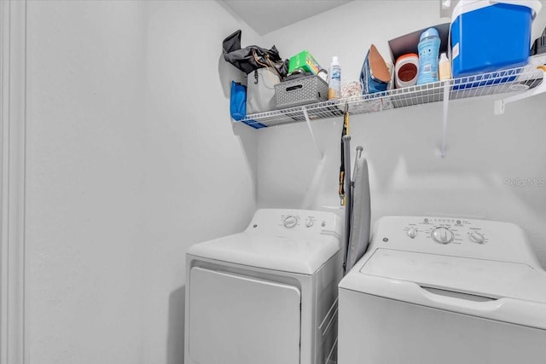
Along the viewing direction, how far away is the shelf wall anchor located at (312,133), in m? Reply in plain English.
Relative to the camera, the shelf wall anchor located at (312,133) sits at a depth of 1.672 meters.

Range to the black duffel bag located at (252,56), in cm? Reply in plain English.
The estimated depth of the black duffel bag located at (252,56) from the camera is 159.8 centimeters.

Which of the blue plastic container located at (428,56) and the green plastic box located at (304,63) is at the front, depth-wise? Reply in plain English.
Comparing the blue plastic container located at (428,56) and the green plastic box located at (304,63), the smaller distance from the camera belongs to the blue plastic container.

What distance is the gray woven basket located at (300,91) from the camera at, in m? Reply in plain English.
Along the camera's viewing axis, the gray woven basket located at (300,91) is 1.503 meters out.

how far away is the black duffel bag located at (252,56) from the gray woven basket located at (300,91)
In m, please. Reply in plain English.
Measured in 3D, the distance from the gray woven basket located at (300,91) to the black duffel bag located at (252,56) is 0.341 meters.

